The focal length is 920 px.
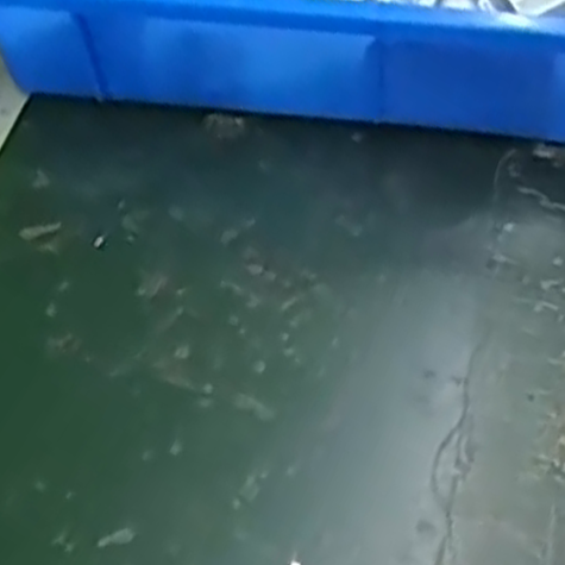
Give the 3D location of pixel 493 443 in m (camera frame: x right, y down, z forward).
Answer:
(0.090, 0.068, 0.382)

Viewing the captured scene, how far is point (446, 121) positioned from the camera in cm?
49.5

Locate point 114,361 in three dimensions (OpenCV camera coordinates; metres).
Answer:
(-0.074, 0.036, 0.428)

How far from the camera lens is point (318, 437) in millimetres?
390

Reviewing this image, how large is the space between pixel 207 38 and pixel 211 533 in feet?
0.80

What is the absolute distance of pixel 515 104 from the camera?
472mm

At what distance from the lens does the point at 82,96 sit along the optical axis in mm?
528

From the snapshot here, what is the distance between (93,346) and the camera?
43.5cm

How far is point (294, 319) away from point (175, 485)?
98mm

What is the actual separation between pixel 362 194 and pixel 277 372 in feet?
0.38

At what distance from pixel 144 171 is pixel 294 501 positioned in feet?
0.68

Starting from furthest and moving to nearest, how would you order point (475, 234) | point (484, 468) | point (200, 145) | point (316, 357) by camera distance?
1. point (200, 145)
2. point (475, 234)
3. point (316, 357)
4. point (484, 468)

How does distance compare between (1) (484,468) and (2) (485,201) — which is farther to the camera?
(2) (485,201)

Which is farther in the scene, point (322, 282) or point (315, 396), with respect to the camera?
point (322, 282)

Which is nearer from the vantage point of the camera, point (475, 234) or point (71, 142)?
point (475, 234)

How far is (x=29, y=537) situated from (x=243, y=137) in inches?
9.53

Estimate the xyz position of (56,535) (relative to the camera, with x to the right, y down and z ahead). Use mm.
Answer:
(-87, 100, 372)

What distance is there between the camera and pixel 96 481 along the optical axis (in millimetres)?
384

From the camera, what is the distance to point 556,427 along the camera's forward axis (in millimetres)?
382

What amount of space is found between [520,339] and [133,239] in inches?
7.69

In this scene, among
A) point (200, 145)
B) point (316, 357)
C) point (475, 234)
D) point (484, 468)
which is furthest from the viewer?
point (200, 145)

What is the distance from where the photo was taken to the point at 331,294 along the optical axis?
440 millimetres

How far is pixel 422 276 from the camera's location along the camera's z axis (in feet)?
1.46
